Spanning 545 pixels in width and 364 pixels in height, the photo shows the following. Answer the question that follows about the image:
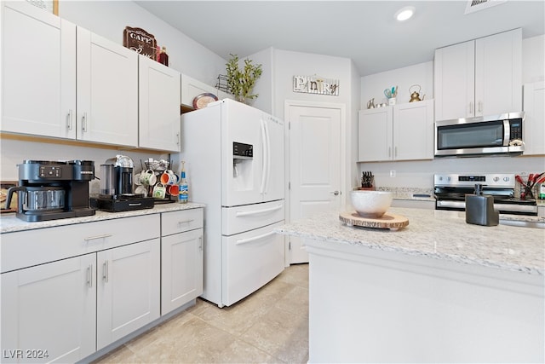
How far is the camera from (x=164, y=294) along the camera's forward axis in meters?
1.76

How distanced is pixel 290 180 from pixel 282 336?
1758 mm

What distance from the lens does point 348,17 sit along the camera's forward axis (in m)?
2.38

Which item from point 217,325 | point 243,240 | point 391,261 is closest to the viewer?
point 391,261

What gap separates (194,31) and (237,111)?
132cm

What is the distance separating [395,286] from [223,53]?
3.20m

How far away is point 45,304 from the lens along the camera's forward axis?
120 centimetres

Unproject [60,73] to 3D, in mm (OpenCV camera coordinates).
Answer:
(-1362, -693, 1468)

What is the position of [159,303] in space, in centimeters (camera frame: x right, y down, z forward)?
(-85, 91, 172)

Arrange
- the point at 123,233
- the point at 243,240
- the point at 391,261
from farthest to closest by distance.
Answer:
the point at 243,240
the point at 123,233
the point at 391,261

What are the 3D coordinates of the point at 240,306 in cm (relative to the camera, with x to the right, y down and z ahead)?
(-29, 111, 205)

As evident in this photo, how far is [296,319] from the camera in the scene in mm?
1870

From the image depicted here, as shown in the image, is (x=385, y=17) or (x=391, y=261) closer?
(x=391, y=261)

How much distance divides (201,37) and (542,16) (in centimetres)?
361

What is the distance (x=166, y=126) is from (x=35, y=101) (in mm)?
857

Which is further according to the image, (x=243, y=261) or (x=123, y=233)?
(x=243, y=261)

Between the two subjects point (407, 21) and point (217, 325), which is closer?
point (217, 325)

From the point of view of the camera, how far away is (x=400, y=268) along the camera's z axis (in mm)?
918

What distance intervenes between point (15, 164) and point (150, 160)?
31.9 inches

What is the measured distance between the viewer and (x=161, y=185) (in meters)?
2.06

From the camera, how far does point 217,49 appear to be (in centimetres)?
292

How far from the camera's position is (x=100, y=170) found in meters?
1.73

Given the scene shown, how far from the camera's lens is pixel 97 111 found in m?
1.64
